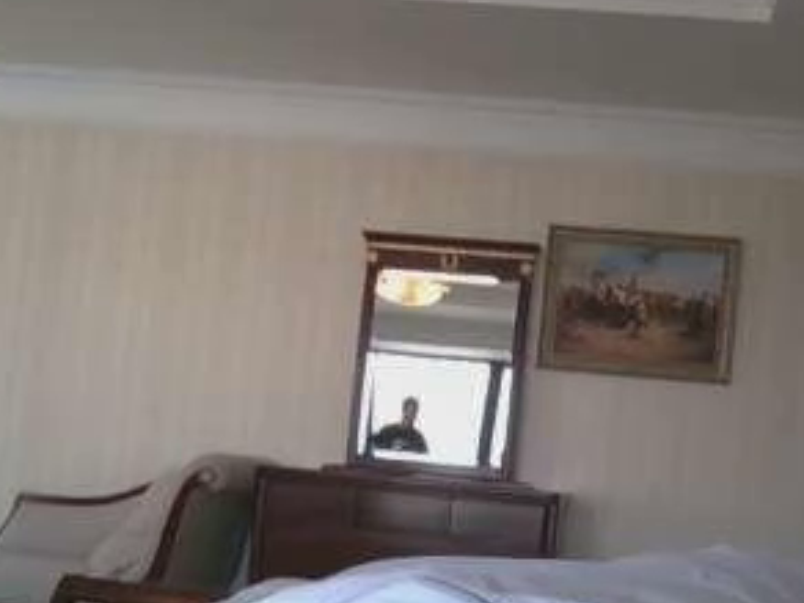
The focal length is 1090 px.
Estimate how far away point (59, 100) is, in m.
4.71
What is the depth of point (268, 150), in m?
4.66
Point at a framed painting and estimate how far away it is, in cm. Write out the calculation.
Position in the image: (640, 301)
Opposite edges: (543, 296), (732, 311)
Size in the image = √((732 - 543)² + (311 - 296)²) = 190 px
True size ≈ 78.9 cm
Distance from the camera = focal length · true size / size in the image = 1090 · 78.9 / 190 = 452.6 cm
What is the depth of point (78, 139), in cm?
470.4
